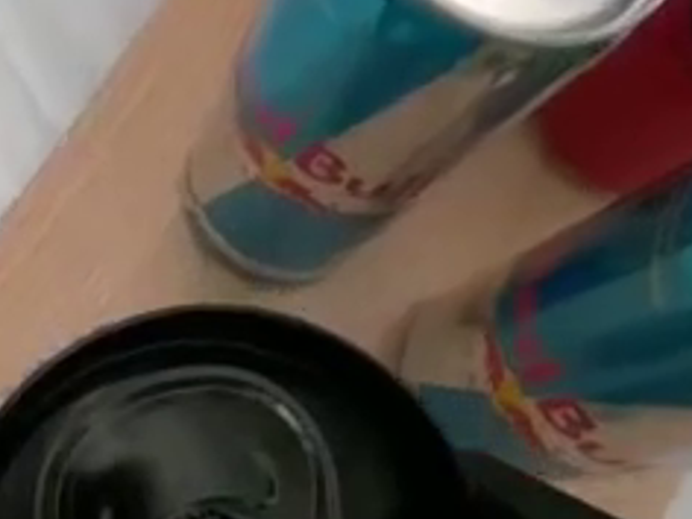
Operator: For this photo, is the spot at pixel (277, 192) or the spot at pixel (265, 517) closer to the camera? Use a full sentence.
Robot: Of the spot at pixel (277, 192) and the spot at pixel (265, 517), the shallower in depth is the spot at pixel (265, 517).
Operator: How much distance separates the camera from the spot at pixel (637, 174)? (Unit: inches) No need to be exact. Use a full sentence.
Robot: The spot at pixel (637, 174) has a depth from the camera of 11 inches.
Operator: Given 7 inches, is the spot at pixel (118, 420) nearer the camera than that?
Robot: Yes
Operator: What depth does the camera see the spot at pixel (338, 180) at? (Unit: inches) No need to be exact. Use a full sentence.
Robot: The z-distance from the camera to the spot at pixel (338, 180) is 8 inches.
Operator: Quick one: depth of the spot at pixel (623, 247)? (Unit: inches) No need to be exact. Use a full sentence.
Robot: The camera is separated from the spot at pixel (623, 247) by 7 inches.
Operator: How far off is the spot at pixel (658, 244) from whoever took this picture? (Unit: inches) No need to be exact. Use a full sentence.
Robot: Relative to the camera, the spot at pixel (658, 244) sits at a depth of 6 inches.
